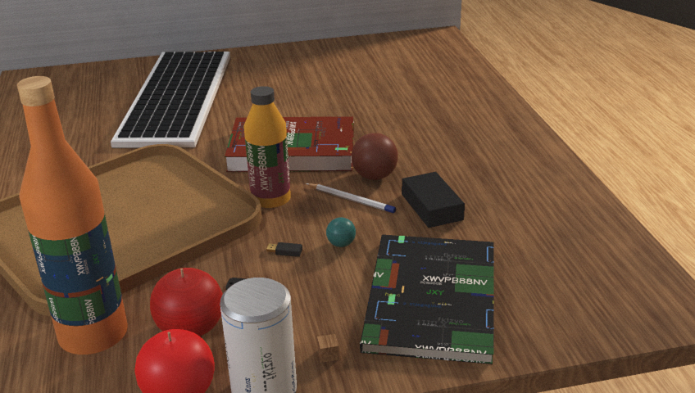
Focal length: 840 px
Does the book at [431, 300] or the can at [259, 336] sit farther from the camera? The book sits farther back.
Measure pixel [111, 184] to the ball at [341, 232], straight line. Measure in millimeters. Straight line: 372 millimetres.
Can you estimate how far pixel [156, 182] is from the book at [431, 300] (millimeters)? Just about 468 millimetres.
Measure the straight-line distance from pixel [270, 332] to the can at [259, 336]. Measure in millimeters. 10 millimetres or so.
